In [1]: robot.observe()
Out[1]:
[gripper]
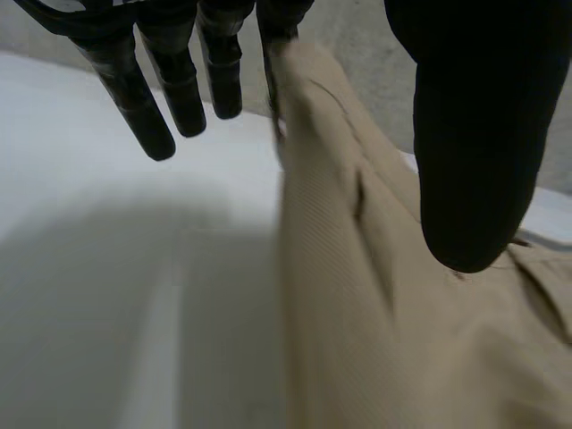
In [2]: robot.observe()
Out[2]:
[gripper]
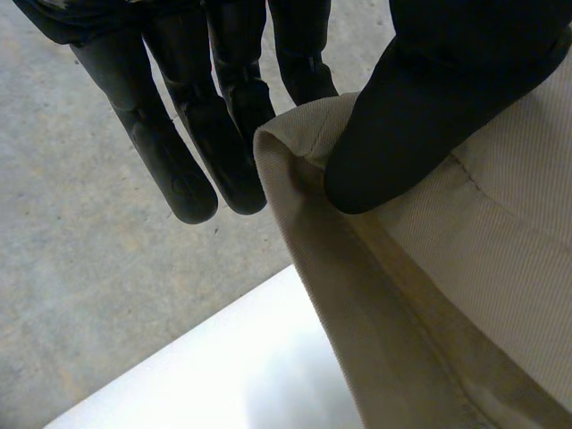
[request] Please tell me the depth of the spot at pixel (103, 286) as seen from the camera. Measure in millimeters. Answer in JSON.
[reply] {"estimate_mm": 464}
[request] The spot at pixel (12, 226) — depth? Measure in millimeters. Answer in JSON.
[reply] {"estimate_mm": 435}
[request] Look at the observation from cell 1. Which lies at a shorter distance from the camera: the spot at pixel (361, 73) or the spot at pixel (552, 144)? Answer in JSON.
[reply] {"estimate": "spot at pixel (361, 73)"}
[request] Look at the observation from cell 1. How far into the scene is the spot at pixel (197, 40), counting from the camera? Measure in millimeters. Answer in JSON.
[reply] {"estimate_mm": 519}
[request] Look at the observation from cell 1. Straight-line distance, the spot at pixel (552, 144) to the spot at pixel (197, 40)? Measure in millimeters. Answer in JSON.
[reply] {"estimate_mm": 728}
